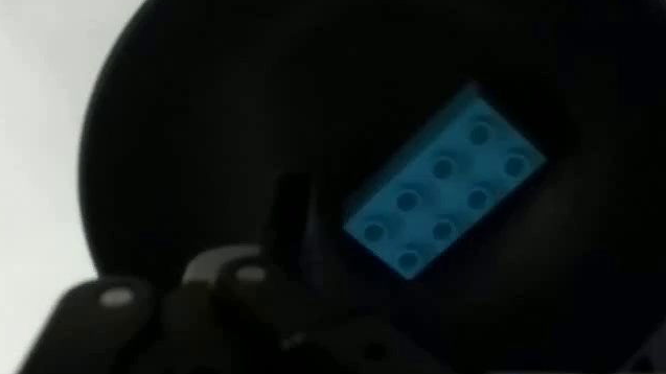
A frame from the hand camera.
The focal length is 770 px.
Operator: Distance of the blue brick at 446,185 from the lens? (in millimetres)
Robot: 230 mm.
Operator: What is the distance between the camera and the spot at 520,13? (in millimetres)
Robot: 216 mm.
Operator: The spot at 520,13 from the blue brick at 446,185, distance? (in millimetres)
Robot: 55 mm.
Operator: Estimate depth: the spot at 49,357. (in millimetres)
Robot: 99 mm.
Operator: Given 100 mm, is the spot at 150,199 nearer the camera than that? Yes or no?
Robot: No.
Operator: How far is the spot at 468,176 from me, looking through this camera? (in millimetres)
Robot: 228 mm.
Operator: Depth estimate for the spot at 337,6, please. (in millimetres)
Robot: 225 mm.
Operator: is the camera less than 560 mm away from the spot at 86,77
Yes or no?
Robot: Yes.
